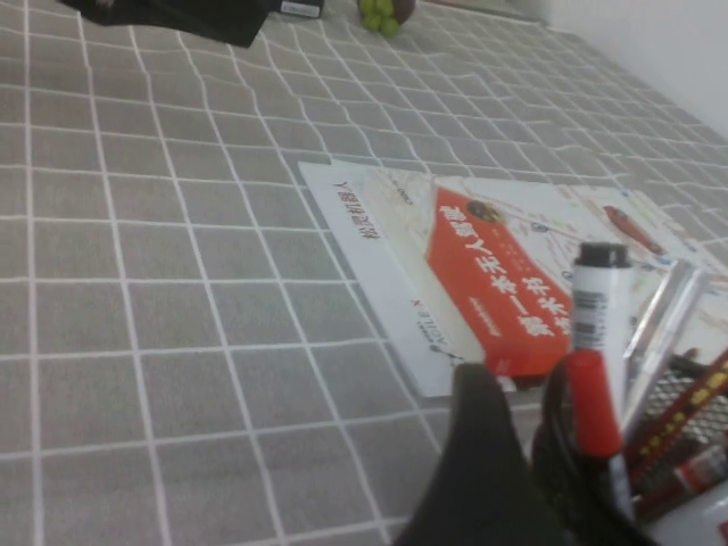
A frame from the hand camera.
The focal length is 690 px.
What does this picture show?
A book or booklet with Chinese text lies on a grey checked cloth, with pens and markers in a dark mesh holder in front of it and a few partly visible objects at the top edge.
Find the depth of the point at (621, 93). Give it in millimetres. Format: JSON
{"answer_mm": 860}
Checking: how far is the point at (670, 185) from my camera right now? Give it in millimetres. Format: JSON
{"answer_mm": 649}
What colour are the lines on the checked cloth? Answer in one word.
White
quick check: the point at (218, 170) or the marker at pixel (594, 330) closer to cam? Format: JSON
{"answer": "marker at pixel (594, 330)"}
